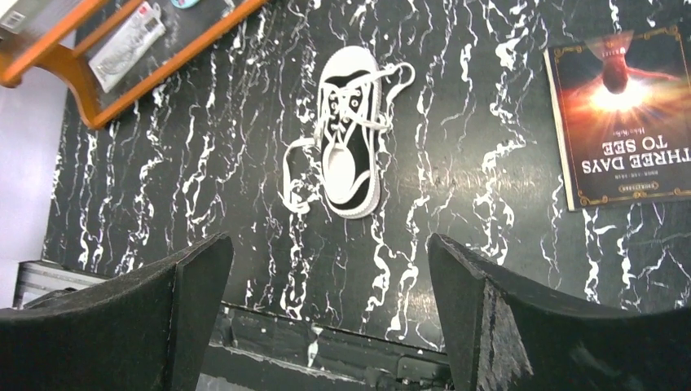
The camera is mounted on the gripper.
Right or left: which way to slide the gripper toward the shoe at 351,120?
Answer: right
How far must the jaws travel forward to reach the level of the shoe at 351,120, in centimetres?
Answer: roughly 30.3 cm
